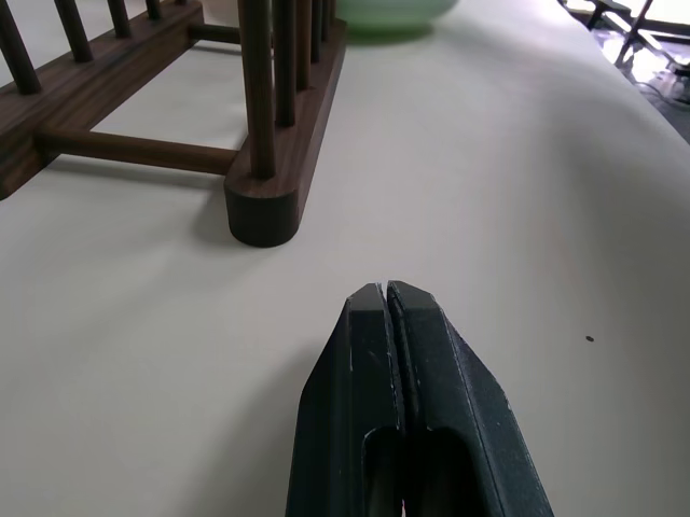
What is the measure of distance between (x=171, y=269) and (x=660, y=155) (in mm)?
259

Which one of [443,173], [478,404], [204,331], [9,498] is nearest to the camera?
[478,404]

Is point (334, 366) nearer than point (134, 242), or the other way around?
point (334, 366)

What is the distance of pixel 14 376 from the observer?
0.105 meters

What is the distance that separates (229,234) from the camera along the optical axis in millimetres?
151

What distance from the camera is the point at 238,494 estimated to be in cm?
9.0

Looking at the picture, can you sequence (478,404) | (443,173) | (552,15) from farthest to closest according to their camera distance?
1. (552,15)
2. (443,173)
3. (478,404)

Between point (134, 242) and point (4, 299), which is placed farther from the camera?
point (134, 242)

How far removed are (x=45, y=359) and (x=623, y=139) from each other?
0.293 metres

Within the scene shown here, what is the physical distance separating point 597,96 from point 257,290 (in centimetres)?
28.9

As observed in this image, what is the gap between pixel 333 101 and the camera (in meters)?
0.242

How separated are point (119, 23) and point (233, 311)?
0.194 m

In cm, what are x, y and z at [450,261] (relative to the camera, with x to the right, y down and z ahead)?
(3.7, 0.0, 15.2)

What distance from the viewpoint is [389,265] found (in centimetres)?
14.7

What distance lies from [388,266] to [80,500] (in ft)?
0.339

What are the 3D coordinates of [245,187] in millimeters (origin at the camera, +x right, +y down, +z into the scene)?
(-32, -23, 135)

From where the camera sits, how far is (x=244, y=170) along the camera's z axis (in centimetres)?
14.2

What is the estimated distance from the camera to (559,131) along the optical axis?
24.4 cm

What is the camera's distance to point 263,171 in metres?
0.138

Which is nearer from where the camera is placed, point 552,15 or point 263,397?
point 263,397

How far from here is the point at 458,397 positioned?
0.062 meters

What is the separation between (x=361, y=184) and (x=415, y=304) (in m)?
0.110

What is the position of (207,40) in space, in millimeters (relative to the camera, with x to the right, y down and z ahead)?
(-93, -148, 282)
